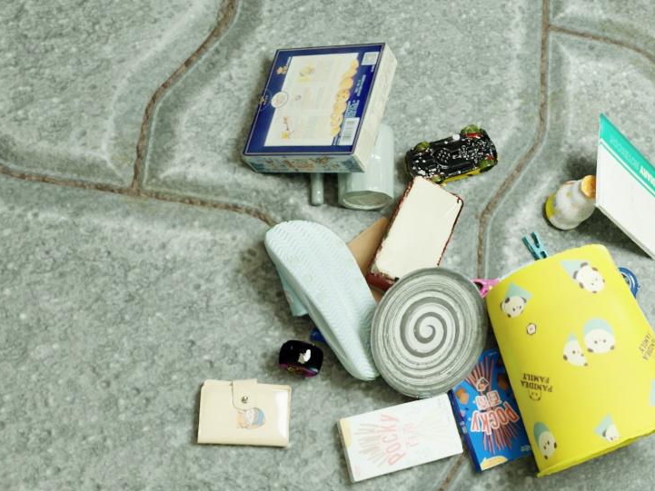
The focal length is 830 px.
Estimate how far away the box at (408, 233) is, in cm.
115.6
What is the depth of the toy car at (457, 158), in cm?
123.5
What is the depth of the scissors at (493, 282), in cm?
122.6
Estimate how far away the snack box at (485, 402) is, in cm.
116.5
